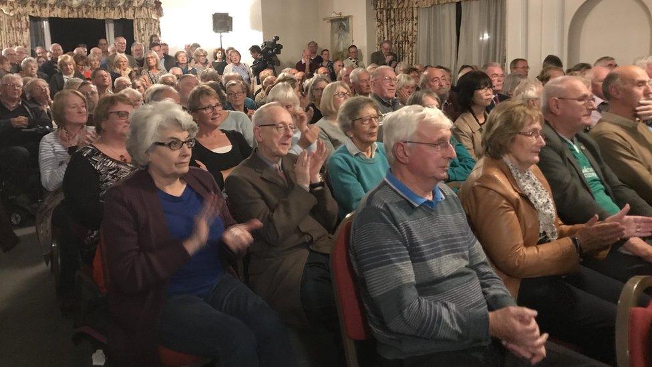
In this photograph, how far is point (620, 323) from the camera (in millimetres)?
1605

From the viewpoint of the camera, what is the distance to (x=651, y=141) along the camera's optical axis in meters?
3.14

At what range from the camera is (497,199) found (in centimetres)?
202

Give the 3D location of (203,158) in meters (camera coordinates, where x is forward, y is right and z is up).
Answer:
(3.30, -0.68, 0.14)

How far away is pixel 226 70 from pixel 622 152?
8.57 m

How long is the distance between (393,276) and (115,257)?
0.86 m

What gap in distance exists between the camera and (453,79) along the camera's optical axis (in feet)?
38.8

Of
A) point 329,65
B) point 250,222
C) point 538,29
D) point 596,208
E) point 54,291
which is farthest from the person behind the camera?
point 329,65

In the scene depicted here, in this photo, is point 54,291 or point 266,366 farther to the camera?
point 54,291

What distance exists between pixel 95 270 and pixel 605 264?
2.01 m

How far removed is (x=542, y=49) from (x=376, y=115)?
6997 mm

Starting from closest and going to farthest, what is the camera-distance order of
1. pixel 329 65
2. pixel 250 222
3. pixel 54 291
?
pixel 250 222 < pixel 54 291 < pixel 329 65

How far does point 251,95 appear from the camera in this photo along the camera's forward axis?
8359mm

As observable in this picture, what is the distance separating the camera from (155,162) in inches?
79.0

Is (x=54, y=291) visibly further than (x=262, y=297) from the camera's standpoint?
Yes

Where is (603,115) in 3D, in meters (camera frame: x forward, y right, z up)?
(3.19, 1.50, 0.36)

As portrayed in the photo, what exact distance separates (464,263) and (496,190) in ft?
1.22

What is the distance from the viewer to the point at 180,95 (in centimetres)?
516

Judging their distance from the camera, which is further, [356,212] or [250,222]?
[250,222]

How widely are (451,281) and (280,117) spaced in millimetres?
1129

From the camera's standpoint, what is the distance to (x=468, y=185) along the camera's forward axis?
2.14 meters

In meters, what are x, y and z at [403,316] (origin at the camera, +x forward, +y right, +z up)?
(1.60, 0.21, -0.36)

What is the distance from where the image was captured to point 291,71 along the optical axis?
8.18 meters
